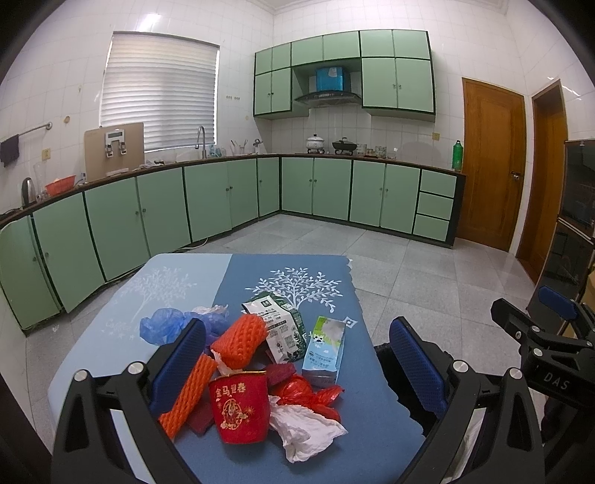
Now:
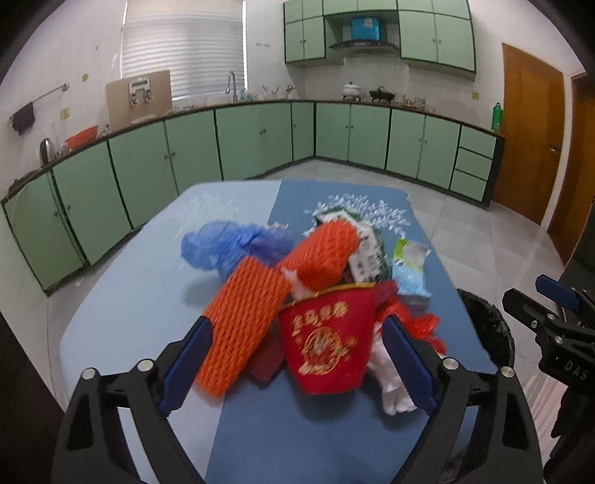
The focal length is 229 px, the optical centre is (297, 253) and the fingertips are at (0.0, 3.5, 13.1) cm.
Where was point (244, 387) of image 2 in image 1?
[187, 434]
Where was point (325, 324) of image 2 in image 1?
[233, 397]
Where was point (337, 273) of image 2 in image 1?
[244, 359]
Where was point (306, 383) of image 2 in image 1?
[224, 434]
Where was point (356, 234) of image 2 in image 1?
[266, 325]
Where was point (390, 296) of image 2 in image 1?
[289, 375]
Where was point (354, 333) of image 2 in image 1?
[250, 405]
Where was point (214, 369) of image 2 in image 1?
[163, 421]
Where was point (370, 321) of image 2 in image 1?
[263, 397]
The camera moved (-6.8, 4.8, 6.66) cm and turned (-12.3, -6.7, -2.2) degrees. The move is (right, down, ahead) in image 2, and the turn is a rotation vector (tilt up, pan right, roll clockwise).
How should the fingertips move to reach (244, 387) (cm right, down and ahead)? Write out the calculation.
Match in image 1: (187, 434)
Lens distortion: too large to triangulate
Depth ≈ 18.0 cm
Right of the camera ≈ -4.8 cm
Down from the camera ≈ 12.2 cm
Offset = (right, down, depth) − fingertips = (-4.8, 12.2, 18.0) − (0.0, 3.5, 13.1) = (-4.8, 8.7, 4.9) cm
Between the fingers? no
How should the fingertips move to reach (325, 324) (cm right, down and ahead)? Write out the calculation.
Match in image 1: (233, 397)
Lens distortion: too large to triangulate
Depth ≈ 16.3 cm
Right of the camera ≈ 2.1 cm
Down from the camera ≈ 5.3 cm
Offset = (right, down, depth) − fingertips = (2.1, 5.3, 16.3) − (0.0, 3.5, 13.1) = (2.1, 1.8, 3.2) cm
Between the fingers? no
